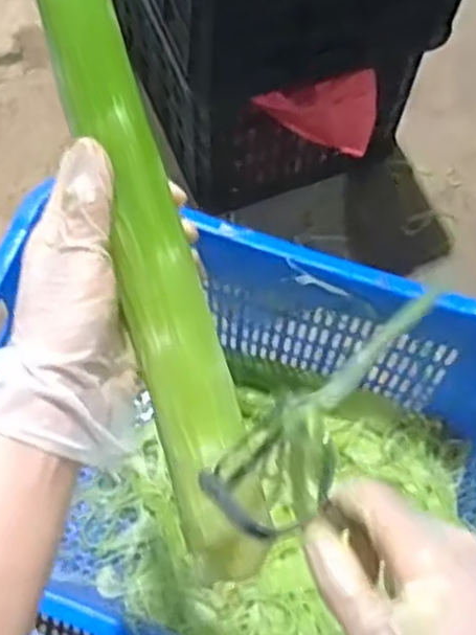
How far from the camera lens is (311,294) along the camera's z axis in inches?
33.06

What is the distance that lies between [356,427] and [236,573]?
22.30 inches

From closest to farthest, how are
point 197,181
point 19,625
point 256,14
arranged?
point 19,625, point 256,14, point 197,181

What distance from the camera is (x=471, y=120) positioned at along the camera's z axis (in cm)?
119.5

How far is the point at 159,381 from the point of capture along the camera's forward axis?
0.39 metres

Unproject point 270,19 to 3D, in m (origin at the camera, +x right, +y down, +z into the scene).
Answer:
(0.032, -0.302, 0.788)

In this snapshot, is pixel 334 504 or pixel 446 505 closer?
pixel 334 504

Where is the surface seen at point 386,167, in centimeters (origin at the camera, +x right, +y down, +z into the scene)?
(21.4, -21.8, 114.3)

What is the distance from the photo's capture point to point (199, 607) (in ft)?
2.77

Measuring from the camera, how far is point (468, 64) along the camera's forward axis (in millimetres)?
1205

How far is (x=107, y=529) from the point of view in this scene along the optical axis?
0.95 meters

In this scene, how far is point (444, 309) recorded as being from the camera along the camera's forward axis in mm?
798

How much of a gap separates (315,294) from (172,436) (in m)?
0.46

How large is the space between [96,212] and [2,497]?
0.13 meters

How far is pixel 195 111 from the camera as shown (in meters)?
0.98

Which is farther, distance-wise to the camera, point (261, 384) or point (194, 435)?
point (261, 384)

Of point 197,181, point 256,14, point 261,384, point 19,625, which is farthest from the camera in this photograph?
point 197,181

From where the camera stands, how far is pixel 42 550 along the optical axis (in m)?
0.34

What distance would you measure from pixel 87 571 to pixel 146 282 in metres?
0.66

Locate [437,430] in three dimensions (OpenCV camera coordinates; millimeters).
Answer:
(244, 139, 975)

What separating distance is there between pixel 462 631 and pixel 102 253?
8.88 inches

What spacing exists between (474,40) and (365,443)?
664 mm

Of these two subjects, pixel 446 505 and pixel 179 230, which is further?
pixel 446 505
